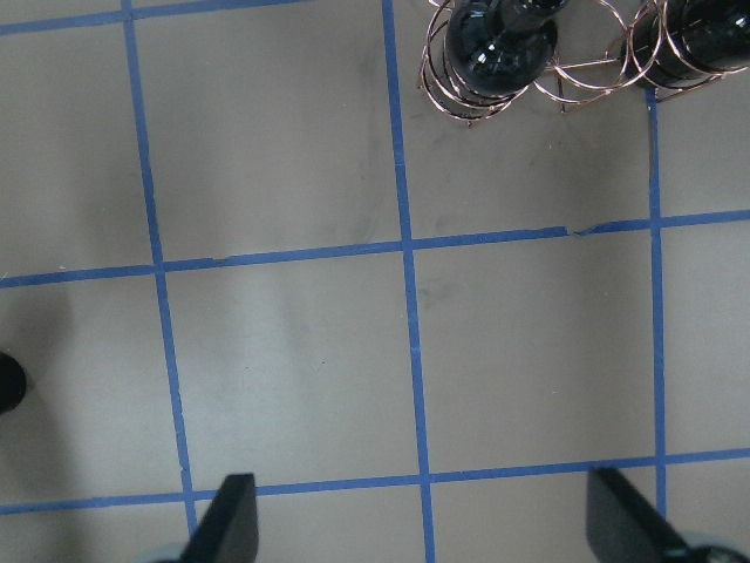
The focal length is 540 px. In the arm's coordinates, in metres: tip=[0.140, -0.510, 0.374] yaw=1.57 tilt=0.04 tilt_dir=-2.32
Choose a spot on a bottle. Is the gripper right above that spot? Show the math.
Bottle: pixel (500, 41)
Going straight down, the gripper lands at: (403, 316)
Gap right in the image ≈ 0.060 m
Gap up in the image ≈ 0.192 m
Image right, in the arm's axes = (cos(yaw), sin(yaw)) = (cos(1.57), sin(1.57)) = (0.001, 1.000)
Image up, in the arm's axes = (-sin(yaw), cos(yaw)) = (-1.000, 0.001)
Move = gap right × image right + gap up × image up = 0.060 × (0.001, 1.000) + 0.192 × (-1.000, 0.001) = (-0.192, 0.060) m
New position = tip + move = (0.140, -0.510) + (-0.192, 0.060) = (-0.052, -0.450) m
Length of the move = √((-0.192)² + 0.060²) = 0.201 m
Lined up (within 0.02 m)? 0.201 ≥ 0.02, so no
